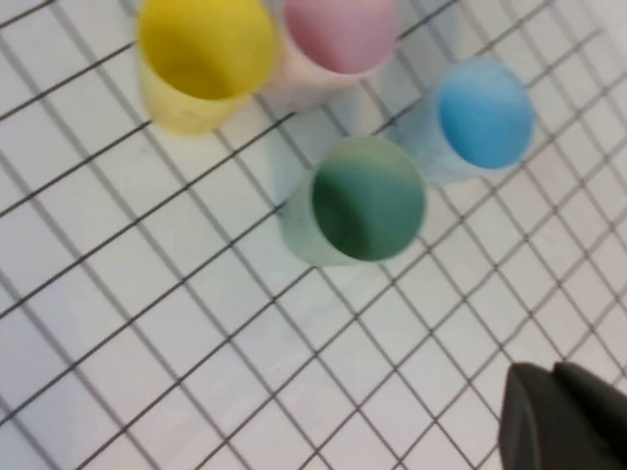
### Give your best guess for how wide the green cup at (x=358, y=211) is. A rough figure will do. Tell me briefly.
The span of the green cup at (x=358, y=211) from edge to edge is 9 centimetres.

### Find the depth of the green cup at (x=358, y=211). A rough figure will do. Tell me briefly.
Measured from the camera, the green cup at (x=358, y=211) is 41 centimetres away.

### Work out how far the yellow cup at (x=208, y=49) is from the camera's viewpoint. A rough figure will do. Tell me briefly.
The depth of the yellow cup at (x=208, y=49) is 38 centimetres.

